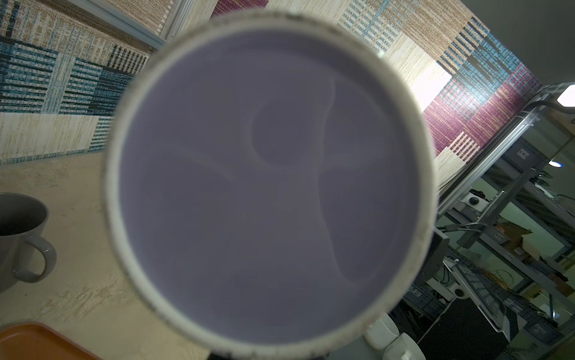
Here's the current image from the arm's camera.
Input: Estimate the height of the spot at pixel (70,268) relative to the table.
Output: approx. 0 mm
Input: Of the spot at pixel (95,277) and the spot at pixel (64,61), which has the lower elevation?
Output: the spot at pixel (95,277)
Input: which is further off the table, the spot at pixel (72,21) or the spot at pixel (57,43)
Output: the spot at pixel (72,21)
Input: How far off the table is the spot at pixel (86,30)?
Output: approx. 311 mm
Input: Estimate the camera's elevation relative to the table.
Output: approx. 433 mm
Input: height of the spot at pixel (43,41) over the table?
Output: approx. 259 mm
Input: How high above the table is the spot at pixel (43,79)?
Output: approx. 183 mm
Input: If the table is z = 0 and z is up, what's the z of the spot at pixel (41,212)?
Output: approx. 108 mm
